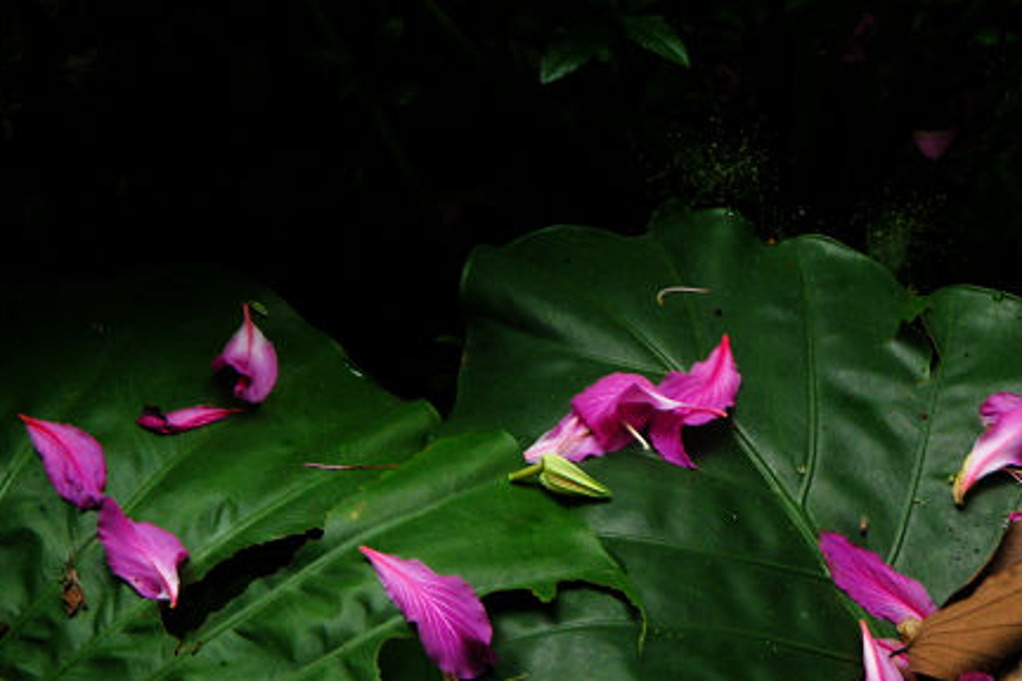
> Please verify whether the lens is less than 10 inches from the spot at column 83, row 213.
no
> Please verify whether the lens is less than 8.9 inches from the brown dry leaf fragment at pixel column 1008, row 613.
no
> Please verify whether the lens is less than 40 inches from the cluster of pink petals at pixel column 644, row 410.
yes
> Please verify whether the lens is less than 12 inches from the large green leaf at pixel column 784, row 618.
no
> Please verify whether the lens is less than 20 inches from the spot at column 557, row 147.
no
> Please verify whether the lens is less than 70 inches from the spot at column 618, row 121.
yes
